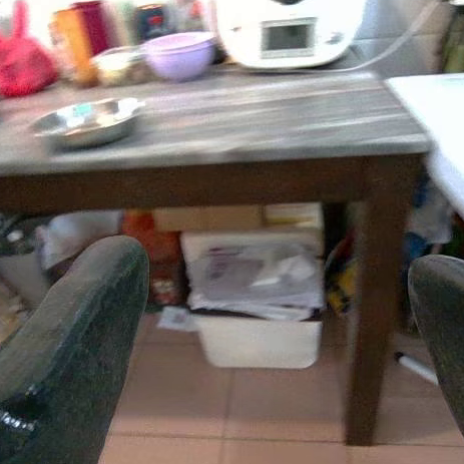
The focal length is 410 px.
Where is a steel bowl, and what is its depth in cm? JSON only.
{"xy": [99, 129], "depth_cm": 52.4}
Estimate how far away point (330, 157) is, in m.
0.498
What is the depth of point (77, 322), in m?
0.065
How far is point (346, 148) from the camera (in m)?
0.483
